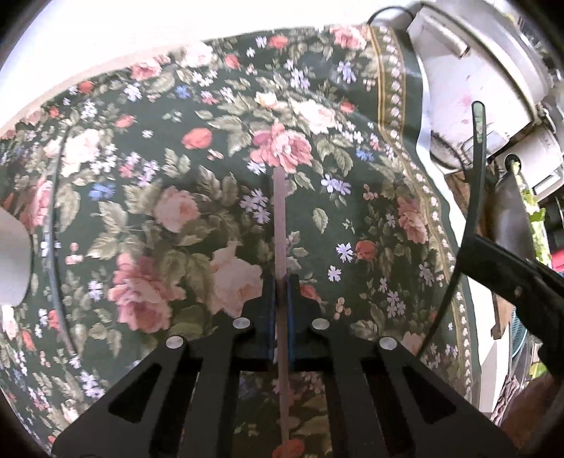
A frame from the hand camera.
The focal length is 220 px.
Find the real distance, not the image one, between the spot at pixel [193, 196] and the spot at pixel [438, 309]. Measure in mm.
267 mm

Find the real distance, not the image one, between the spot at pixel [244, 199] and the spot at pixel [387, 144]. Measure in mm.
201 mm

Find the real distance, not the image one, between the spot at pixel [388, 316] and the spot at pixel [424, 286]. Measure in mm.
63 mm

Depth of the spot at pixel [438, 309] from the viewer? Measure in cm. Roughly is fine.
18 cm

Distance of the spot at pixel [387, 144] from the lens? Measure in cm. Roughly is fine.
24 cm

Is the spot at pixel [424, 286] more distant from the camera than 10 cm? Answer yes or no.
yes

